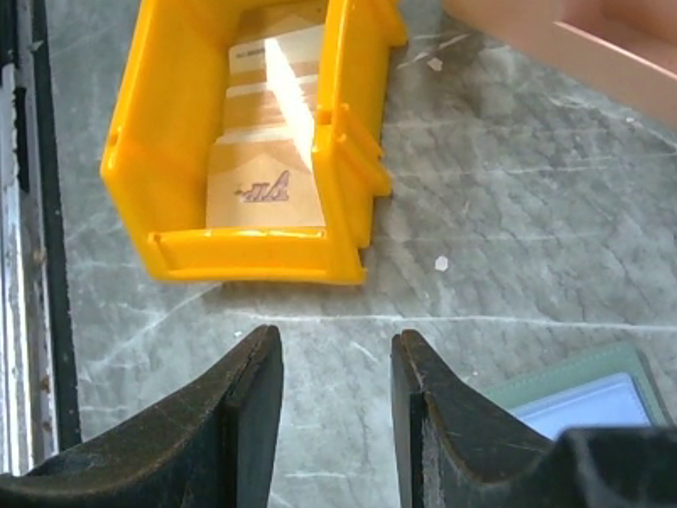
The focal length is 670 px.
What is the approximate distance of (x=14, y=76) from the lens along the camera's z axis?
49.8 cm

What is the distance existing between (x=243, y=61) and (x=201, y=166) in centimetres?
6.8

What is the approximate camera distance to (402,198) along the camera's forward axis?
339mm

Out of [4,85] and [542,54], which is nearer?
[542,54]

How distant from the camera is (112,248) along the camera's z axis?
1.335ft

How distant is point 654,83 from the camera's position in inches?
10.81

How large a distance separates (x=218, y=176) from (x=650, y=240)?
222mm

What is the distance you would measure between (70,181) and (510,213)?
0.946ft

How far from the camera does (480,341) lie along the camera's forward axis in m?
0.30

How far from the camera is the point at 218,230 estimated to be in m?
0.32

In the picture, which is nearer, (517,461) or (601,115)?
(517,461)

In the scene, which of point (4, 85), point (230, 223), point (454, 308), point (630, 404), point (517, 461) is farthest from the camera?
point (4, 85)

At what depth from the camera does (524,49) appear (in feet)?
1.09

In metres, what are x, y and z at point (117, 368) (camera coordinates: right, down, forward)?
(-0.125, 0.065, 0.378)

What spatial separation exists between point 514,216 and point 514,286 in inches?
1.34

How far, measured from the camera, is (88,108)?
455 millimetres

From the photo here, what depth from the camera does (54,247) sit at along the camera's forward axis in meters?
0.43

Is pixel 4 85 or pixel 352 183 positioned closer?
pixel 352 183

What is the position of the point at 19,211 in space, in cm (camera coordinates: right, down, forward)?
(-21.4, -2.8, 45.0)

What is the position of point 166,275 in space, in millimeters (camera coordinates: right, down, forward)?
(-88, 11, 344)

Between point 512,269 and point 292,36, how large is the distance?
7.12 inches

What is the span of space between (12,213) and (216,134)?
171 millimetres

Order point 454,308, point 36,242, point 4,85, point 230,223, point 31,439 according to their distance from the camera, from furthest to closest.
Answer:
point 4,85
point 36,242
point 31,439
point 230,223
point 454,308
